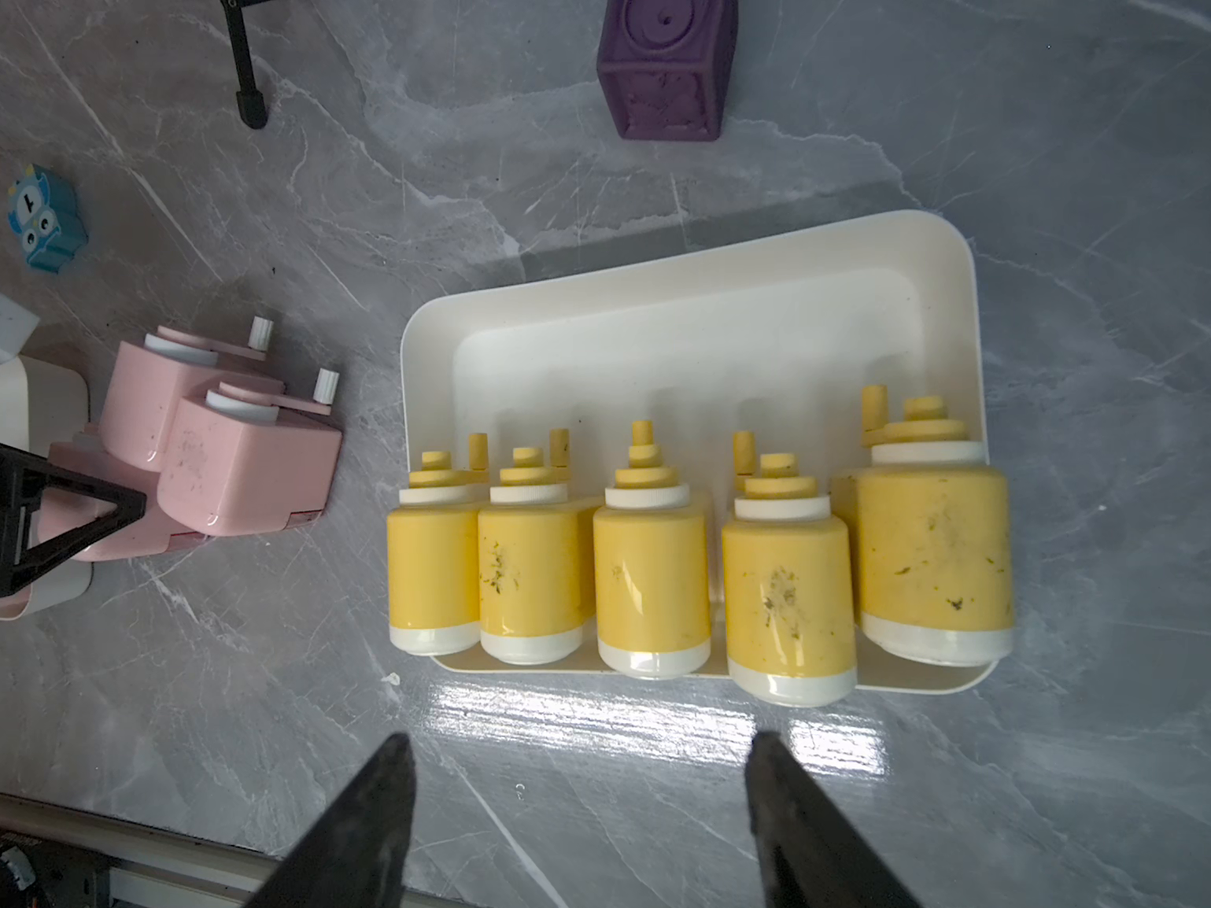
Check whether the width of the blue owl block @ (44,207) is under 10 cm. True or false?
True
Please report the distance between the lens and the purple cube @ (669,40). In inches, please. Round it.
It's about 9 in away.
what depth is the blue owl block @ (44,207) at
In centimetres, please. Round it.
I'd estimate 42 cm.
